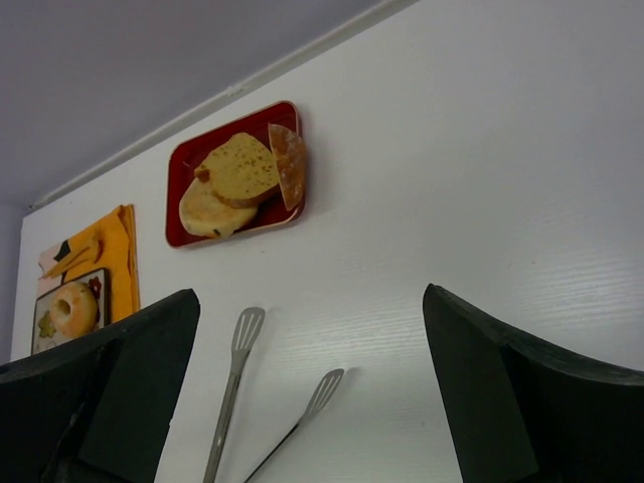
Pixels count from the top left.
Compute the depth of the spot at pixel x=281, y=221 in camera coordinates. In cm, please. 48.1 cm.
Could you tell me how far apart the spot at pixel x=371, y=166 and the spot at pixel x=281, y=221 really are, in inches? 4.9 in.
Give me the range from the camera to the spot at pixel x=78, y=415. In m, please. 0.078 m.
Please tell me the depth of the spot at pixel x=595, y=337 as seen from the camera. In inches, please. 12.3 in.
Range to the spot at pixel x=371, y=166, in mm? 449 mm.
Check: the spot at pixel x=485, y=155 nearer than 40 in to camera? Yep.
